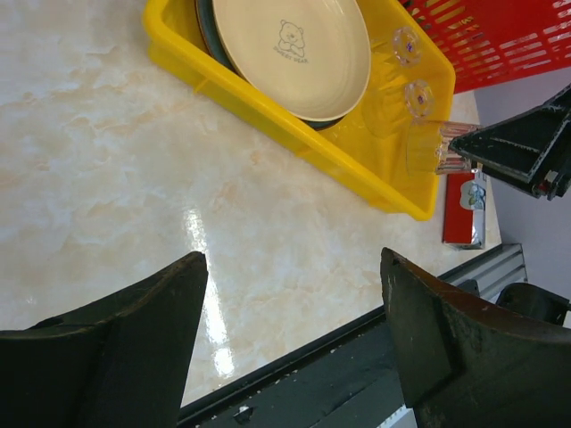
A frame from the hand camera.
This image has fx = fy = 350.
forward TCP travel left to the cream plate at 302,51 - 309 mm
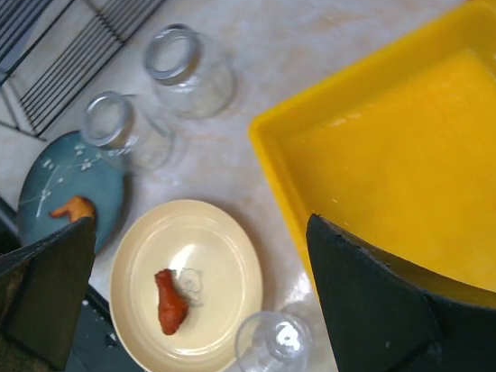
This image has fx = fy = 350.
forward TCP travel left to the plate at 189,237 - 140 mm
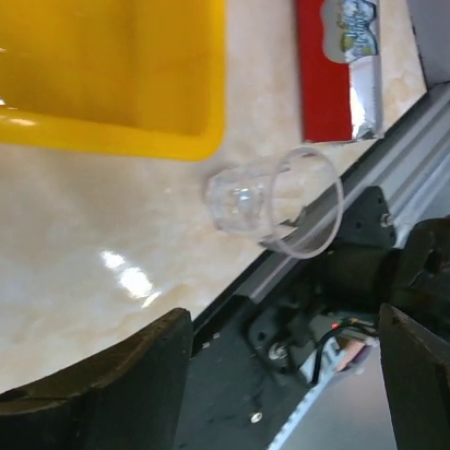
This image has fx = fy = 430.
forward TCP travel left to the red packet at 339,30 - 239 mm
